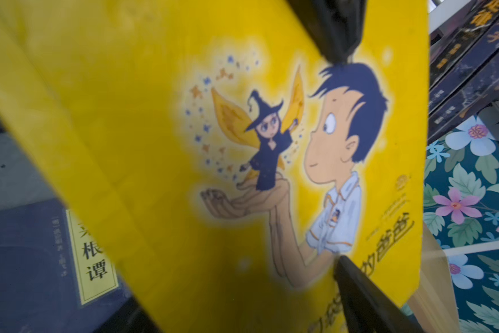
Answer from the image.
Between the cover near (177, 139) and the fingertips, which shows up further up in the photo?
The cover near (177, 139) is further up in the photo.
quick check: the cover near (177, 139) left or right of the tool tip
Left, as far as I can tell.
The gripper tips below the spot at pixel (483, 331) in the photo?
No.
